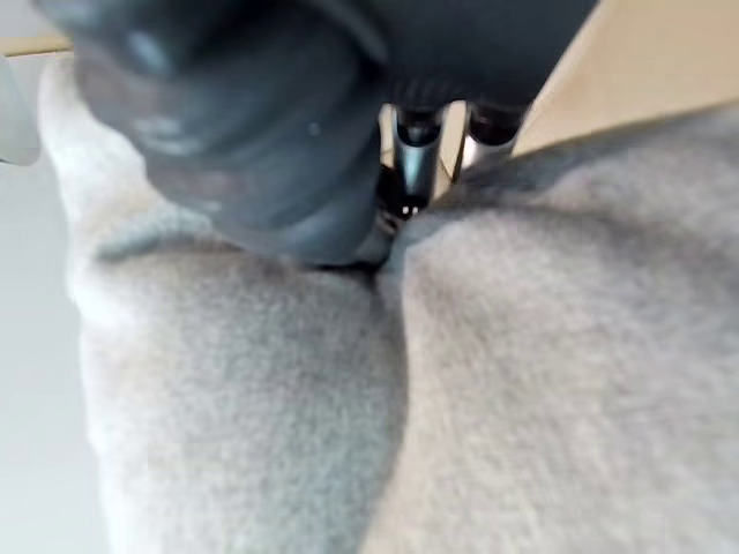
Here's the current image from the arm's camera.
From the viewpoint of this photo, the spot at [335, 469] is 8.2 centimetres away.
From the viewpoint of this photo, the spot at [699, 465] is 6.0 centimetres away.
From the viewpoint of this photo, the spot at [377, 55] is 5.4 centimetres away.
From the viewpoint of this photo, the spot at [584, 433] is 6.8 centimetres away.
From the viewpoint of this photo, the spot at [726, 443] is 6.0 centimetres away.
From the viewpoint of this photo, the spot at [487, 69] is 6.4 centimetres away.
